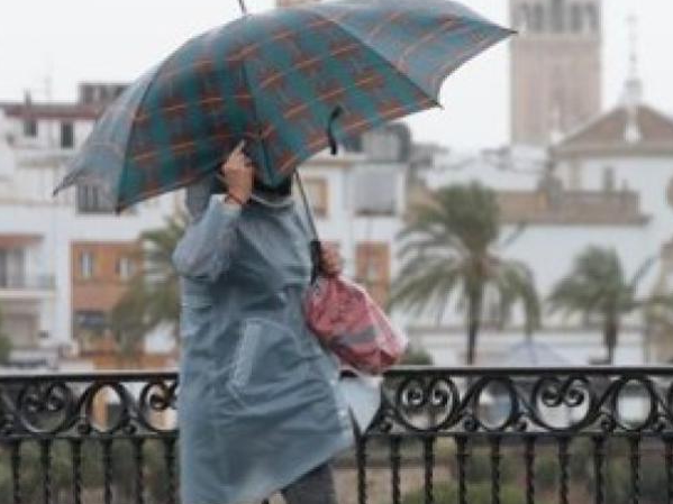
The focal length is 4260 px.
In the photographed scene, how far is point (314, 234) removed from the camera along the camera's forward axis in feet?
36.2

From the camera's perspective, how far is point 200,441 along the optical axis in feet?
35.6

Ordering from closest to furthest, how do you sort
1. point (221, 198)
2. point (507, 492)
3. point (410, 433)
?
point (221, 198), point (410, 433), point (507, 492)

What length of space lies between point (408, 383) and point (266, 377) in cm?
206

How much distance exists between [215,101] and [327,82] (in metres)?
0.29

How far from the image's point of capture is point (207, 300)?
1084 cm

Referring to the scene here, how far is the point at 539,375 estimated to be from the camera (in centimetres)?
1256

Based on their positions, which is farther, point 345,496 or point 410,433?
point 345,496

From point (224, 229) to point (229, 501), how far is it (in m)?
0.72

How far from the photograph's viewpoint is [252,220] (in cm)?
1081

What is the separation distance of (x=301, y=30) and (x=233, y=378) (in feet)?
2.98

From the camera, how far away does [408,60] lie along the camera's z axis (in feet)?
35.8

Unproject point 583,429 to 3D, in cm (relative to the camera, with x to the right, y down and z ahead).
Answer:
(74, 53, 1268)

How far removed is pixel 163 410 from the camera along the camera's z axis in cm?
1303

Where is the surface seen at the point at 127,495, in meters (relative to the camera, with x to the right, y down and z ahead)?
(-2.69, 3.13, 54.76)

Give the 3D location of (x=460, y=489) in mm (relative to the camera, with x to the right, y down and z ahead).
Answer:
(377, 728, 13001)

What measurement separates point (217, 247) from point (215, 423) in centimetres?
48

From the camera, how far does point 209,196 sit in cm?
1090

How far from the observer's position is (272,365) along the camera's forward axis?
10813 mm

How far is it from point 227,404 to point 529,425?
8.15 feet

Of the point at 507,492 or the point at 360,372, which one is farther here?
the point at 507,492

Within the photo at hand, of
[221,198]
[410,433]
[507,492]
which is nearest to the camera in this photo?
[221,198]
